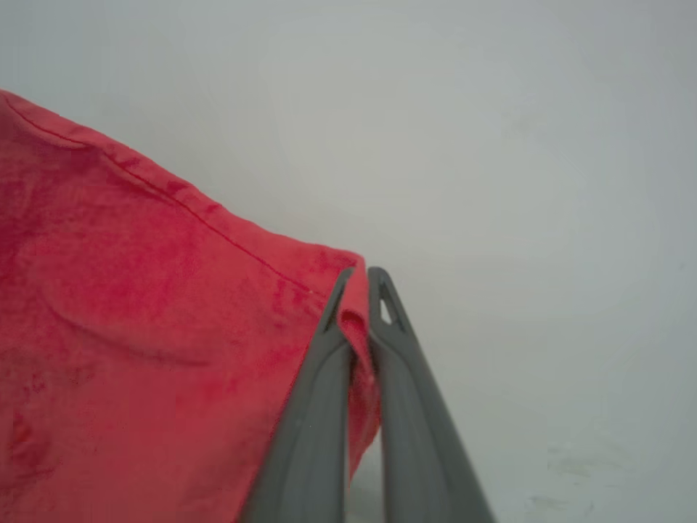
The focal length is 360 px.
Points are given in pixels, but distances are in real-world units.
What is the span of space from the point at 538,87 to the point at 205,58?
323 millimetres

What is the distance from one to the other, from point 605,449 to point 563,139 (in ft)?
1.246

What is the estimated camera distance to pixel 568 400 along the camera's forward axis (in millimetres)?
411

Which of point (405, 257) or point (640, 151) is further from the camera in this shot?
point (405, 257)

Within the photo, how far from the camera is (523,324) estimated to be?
1.284 feet

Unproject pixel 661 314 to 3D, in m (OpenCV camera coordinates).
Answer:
(0.317, 0.054, 0.345)

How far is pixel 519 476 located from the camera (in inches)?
18.77

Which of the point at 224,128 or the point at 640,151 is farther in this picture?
the point at 224,128

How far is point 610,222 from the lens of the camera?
0.327m

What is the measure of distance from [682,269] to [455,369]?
253 millimetres

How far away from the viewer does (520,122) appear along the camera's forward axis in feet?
1.032

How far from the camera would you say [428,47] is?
31.2 centimetres

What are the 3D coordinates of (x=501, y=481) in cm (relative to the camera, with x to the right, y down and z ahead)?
(21.4, 30.9, 49.0)

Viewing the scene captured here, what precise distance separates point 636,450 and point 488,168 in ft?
1.291

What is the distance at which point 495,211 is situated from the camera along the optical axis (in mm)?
353

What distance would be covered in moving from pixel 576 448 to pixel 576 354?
13.8cm

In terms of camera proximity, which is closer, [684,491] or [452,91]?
[452,91]

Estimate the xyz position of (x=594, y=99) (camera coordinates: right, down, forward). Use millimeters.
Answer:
(209, -138, 290)

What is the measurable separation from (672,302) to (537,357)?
14.2 cm

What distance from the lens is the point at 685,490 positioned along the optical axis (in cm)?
41.5

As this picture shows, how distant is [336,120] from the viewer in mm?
351
